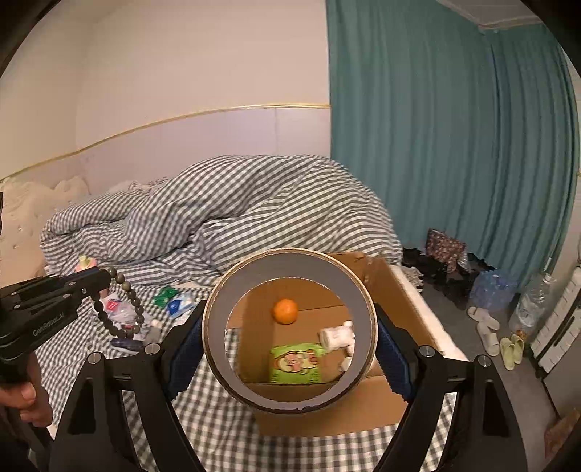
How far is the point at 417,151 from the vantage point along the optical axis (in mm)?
1350

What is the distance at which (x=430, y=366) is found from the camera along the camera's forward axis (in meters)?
0.06

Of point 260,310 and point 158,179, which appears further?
point 158,179

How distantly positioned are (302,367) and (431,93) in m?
1.83

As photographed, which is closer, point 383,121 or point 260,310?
point 260,310

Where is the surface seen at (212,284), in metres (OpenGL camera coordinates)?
(-0.220, -0.115, -0.603)

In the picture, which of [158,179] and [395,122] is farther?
[395,122]

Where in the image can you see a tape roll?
[291,261]

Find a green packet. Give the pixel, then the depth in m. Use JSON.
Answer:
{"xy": [295, 364], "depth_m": 0.327}

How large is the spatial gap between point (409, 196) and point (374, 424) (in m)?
1.65

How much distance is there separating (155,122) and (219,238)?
4.020ft

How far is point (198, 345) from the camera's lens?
87mm

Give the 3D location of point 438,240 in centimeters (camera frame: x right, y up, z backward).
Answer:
(125.4, 2.7, -160.3)

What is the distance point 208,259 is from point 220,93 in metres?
1.10

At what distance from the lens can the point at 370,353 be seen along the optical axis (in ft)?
0.28

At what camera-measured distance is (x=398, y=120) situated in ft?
4.07

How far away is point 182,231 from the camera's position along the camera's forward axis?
0.56 m

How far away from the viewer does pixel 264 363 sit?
33.6 cm

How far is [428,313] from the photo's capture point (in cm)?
44.7
